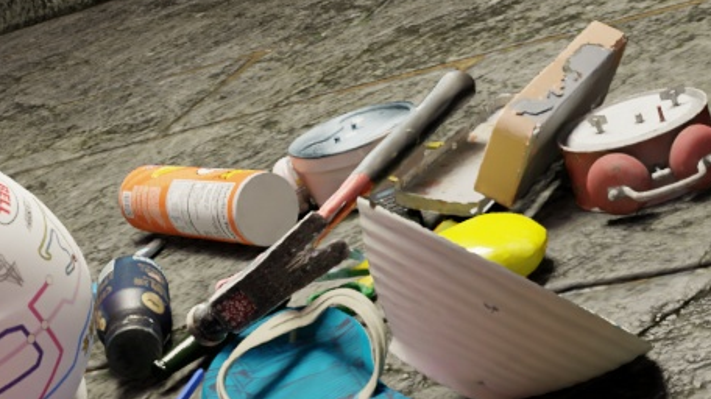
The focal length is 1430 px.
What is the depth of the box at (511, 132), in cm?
110.6
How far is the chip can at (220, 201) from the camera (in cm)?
126.1
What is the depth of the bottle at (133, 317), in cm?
105.4
